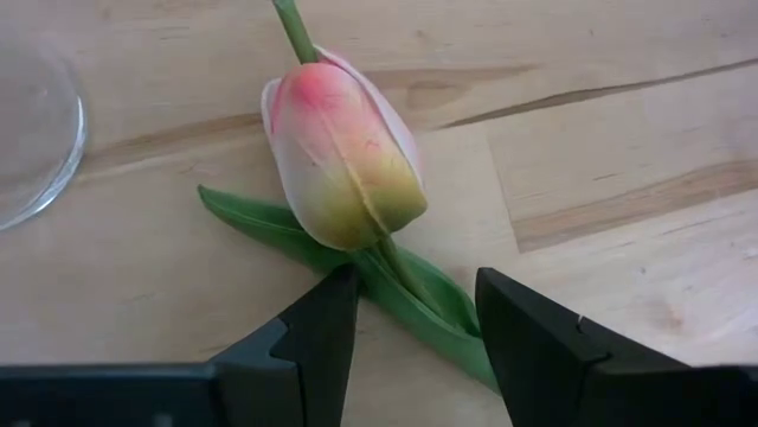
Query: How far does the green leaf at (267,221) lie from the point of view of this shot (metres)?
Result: I'd estimate 0.104 m.
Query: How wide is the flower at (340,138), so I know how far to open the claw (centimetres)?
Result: 3.2 cm or so.
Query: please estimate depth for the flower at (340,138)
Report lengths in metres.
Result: Around 0.083 m.
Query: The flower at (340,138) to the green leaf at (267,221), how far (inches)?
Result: Straight line: 1.4 in.
